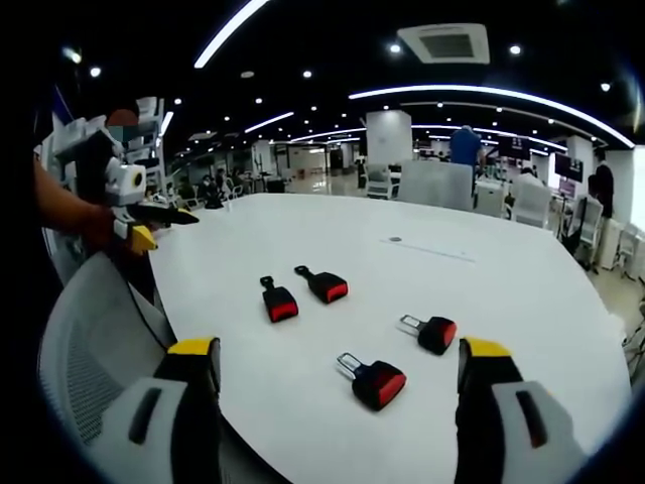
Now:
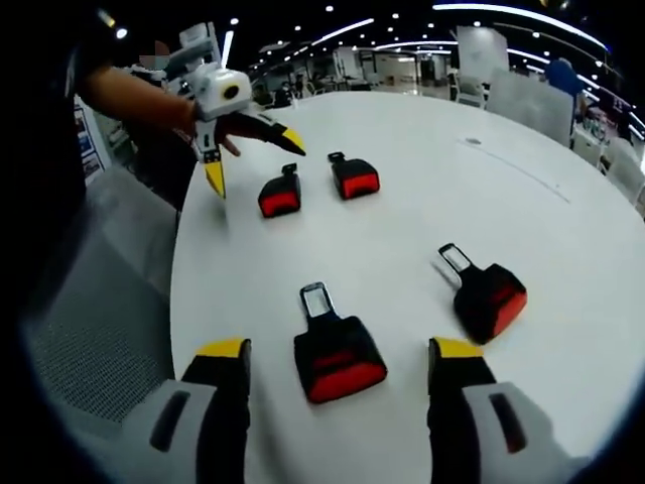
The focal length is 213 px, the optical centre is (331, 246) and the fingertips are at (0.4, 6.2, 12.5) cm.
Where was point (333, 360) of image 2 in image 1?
[380, 380]
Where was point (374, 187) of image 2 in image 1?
[345, 291]
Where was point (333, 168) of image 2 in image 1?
[310, 281]
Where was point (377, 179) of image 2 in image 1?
[346, 286]
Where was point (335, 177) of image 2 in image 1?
[311, 287]
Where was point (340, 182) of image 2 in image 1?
[322, 291]
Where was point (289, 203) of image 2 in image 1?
[291, 310]
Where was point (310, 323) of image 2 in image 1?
[355, 372]
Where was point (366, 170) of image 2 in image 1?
[337, 281]
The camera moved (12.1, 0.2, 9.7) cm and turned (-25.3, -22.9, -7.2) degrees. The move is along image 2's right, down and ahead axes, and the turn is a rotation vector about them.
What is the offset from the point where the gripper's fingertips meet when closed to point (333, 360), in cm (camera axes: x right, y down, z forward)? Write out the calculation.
In image 1: (380, 380)
Lens distortion: noticeable, but triangulation still works here
With the camera's turn undone = (380, 380) rotated by (25.3, 22.9, 7.2) degrees = (454, 292)
Shift in x = 454 − 333 = 121 px
Pixels from centre = 454 − 331 = 123 px
Depth = (focal length × move right − pixels from centre × move ahead) / shift = (213 × 12.1 − 123 × 9.7) / 121 = (2577.3 − 1193.1) / 121 = 1384.2 / 121 = 11.4 cm
Right of the camera ≈ 0.1 cm
Down from the camera ≈ 6.7 cm
From the fingertips = (right, down, depth) − fingertips = (0.1, 6.7, 11.4) − (0.4, 6.2, 12.5) = (-0.3, 0.5, -1.1) cm
Would closing now pinch that exact spot? yes
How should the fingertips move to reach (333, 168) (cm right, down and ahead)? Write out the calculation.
In image 1: (310, 281)
Lens distortion: small
With the camera's turn undone = (310, 281) rotated by (25.3, 22.9, 7.2) degrees = (401, 186)
Shift in x = 401 − 333 = 68 px
Pixels from centre = 401 − 331 = 70 px
Depth = (focal length × move right − pixels from centre × move ahead) / shift = (213 × 12.1 − 70 × 9.7) / 68 = (2577.3 − 679) / 68 = 1898.3 / 68 = 27.9 cm
Right of the camera ≈ 0.3 cm
Down from the camera ≈ -10.7 cm
From the fingertips = (right, down, depth) − fingertips = (0.3, -10.7, 27.9) − (0.4, 6.2, 12.5) = (-0.1, -16.9, 15.4) cm
Would closing now pinch that exact spot? no
